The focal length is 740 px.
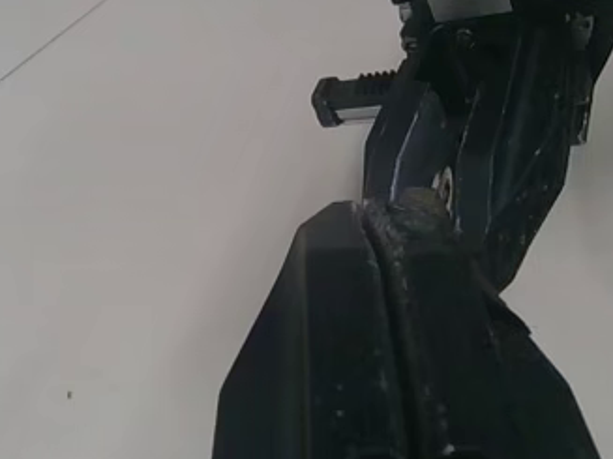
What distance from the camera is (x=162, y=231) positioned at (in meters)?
0.30

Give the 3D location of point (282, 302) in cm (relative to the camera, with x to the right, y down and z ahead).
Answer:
(-0.2, 0.7, 7.5)

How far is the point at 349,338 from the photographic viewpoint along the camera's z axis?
6.9 centimetres

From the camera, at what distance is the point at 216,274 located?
28.0 cm

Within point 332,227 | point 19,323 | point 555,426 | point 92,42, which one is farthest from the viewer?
point 92,42

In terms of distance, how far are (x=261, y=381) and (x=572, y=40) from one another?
129mm

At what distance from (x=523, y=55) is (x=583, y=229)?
0.530 feet

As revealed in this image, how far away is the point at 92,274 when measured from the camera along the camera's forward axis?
0.28 m

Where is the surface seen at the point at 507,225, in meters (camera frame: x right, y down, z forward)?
(0.035, -0.001, 0.130)

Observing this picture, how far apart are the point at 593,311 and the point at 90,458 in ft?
0.57

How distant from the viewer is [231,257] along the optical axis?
287 millimetres

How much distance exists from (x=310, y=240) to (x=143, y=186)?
249mm

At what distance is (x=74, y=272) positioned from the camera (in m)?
0.28

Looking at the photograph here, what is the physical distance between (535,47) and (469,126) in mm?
27

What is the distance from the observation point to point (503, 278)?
12.9 centimetres

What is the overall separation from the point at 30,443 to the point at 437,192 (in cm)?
16.1

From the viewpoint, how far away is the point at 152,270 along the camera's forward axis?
28.2 cm

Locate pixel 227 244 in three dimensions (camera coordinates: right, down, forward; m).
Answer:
(-0.031, 0.005, 0.292)

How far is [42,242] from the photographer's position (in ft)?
0.97

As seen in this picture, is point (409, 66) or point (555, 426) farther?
point (409, 66)

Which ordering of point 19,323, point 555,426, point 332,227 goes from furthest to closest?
point 19,323 > point 332,227 > point 555,426

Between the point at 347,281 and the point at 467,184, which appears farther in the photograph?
the point at 467,184
